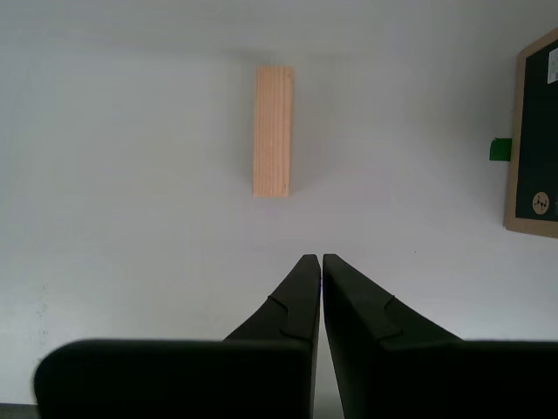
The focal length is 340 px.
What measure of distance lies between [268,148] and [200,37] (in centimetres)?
17.1

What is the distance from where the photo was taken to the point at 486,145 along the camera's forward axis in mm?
378

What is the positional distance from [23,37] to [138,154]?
0.186m

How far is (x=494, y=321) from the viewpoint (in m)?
0.386

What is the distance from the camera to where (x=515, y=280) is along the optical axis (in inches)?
15.12

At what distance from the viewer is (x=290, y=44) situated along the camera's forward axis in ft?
1.250

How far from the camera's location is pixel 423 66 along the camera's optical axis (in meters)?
0.375

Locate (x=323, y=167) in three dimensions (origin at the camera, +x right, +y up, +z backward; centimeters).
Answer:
(4.1, 5.1, -38.4)

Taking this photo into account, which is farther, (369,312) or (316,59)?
(316,59)

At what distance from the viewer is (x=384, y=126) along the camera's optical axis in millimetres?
380

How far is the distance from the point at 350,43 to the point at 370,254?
0.776 ft

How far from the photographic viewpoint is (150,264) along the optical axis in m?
0.394

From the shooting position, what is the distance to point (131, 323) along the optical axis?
0.398 metres

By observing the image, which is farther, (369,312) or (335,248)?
(335,248)

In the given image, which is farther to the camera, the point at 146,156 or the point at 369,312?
the point at 146,156

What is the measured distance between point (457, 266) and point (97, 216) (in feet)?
1.364

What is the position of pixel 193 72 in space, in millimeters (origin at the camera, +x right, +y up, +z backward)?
(-105, 159, -386)

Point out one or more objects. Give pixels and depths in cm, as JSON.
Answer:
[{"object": "wooden block", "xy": [272, 131], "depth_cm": 32.3}]
